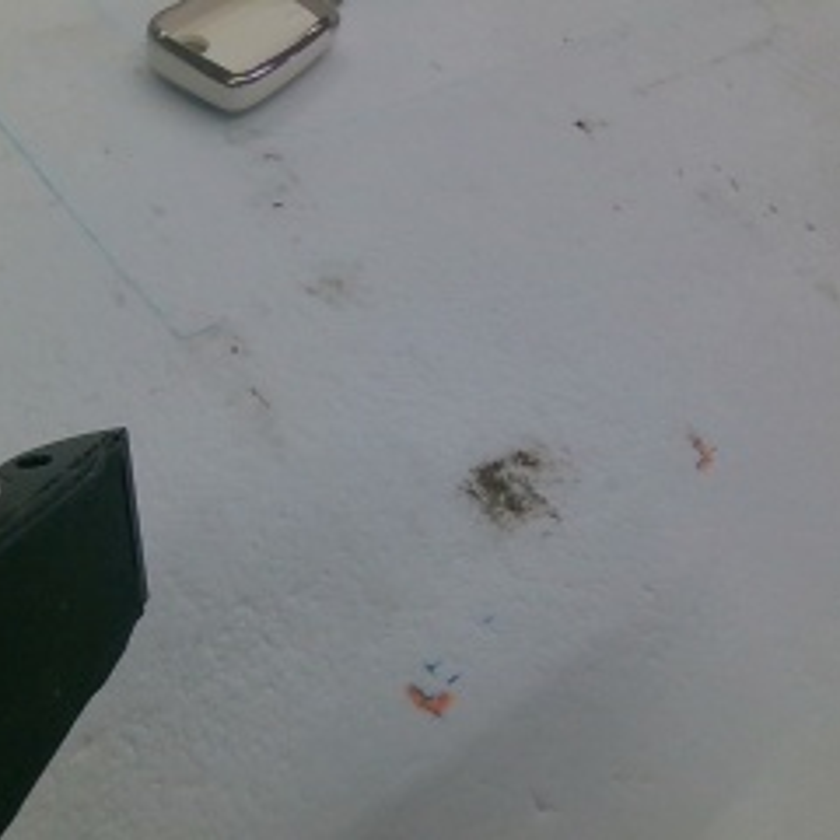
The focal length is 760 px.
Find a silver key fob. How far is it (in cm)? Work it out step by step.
Pixel: (232, 47)
Edge pixels: (148, 56), (316, 56)
Span in the image = 316 − 148 = 168 px
Real span ≈ 5.4 cm
Distance from the camera = focal length × real span / span in the image = 760 × 5.4 / 168 = 24.4 cm
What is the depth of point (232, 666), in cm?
15.0
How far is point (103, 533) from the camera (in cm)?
8.5
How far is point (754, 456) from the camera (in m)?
0.205
